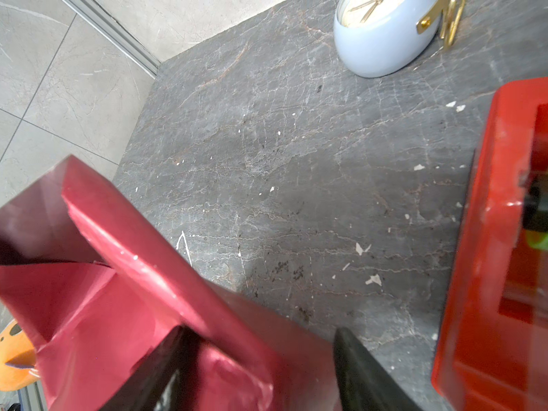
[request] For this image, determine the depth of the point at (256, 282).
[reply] 23.5 centimeters
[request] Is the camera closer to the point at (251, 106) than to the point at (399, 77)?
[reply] No
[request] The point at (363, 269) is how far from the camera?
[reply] 18.7 centimeters
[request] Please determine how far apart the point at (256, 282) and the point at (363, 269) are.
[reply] 10.5 centimeters
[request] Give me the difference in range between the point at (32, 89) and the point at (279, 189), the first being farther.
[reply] 21.3 centimeters
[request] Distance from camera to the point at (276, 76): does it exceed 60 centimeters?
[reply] No
